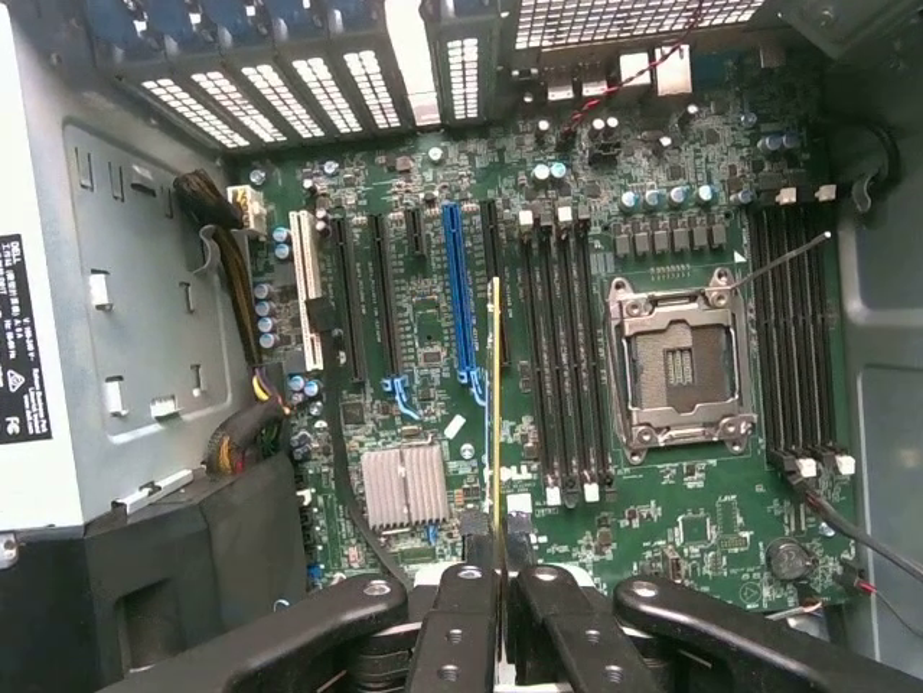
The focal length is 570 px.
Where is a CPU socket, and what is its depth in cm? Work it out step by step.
Location: (681, 389)
Opposite edges: (672, 290), (686, 444)
Size in pixels = √((686 - 672)² + (444 - 290)²) = 155 px
True size ≈ 8.4 cm
Distance = focal length × true size / size in pixels = 570 × 8.4 / 155 = 30.9 cm
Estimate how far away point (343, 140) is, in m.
0.31
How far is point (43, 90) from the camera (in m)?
0.18
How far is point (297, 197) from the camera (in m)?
0.32
